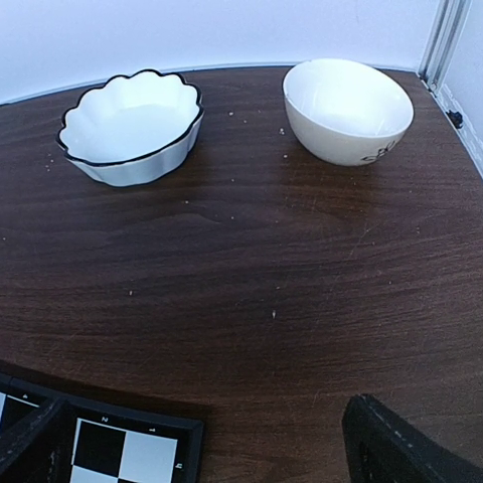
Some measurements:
To have my jaws aim straight at the plain white bowl located at (x=350, y=113), which way in my camera view: up or down?
[a] down
[b] up
[b] up
Am I to the right of the plain white bowl located at (x=350, y=113), meaning I should slide left?
[a] No
[b] Yes
[a] No
How much approach distance remains between the fingertips and the plain white bowl located at (x=350, y=113)?
[a] 44.4 cm
[b] 16.0 cm
[c] 26.7 cm
[c] 26.7 cm
